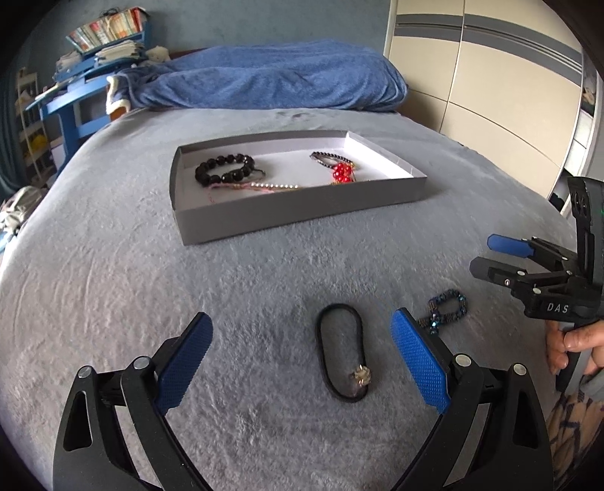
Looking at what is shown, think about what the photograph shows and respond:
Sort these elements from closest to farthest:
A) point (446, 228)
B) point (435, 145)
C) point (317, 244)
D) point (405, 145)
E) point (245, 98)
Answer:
point (317, 244) → point (446, 228) → point (405, 145) → point (435, 145) → point (245, 98)

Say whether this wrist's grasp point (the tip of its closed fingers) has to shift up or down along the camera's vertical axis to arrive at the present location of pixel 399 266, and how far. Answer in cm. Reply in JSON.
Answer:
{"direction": "up", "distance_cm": 2.1}

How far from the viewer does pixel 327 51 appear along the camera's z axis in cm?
87.0

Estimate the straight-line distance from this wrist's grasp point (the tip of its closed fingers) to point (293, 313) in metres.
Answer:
0.02

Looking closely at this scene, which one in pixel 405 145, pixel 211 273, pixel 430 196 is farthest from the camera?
pixel 405 145

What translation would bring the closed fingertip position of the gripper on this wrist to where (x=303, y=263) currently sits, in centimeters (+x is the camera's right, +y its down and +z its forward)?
(0.1, -2.5, 5.0)

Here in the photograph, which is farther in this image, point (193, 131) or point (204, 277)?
point (193, 131)

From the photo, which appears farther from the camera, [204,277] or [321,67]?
[321,67]

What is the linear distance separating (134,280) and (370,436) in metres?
0.19

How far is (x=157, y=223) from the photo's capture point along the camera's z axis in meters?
0.20

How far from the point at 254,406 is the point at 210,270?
10.3 cm

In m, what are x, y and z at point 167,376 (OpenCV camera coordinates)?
(-0.046, 0.043, 0.061)

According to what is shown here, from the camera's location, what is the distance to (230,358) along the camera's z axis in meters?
0.12

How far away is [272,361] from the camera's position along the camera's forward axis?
12.1 cm

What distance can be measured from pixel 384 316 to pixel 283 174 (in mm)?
218

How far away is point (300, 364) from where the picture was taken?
0.397ft

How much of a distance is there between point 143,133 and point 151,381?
65.3 cm

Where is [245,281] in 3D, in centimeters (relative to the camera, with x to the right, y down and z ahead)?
(-4.0, 2.3, 16.2)

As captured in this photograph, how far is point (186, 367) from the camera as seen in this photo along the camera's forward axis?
0.249 feet

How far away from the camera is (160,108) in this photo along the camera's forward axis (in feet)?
2.26

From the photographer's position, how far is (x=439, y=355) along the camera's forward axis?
67 millimetres

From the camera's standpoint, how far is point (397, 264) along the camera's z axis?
0.617 feet

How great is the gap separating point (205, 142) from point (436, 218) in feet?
1.09

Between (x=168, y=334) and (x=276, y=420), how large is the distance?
8.3cm

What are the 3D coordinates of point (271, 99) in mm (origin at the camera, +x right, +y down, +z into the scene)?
(-126, -620, 809)

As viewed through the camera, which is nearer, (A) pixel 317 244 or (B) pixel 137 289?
(B) pixel 137 289

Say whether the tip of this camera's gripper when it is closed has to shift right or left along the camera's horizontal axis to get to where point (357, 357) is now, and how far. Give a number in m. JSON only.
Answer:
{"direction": "right", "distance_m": 0.034}
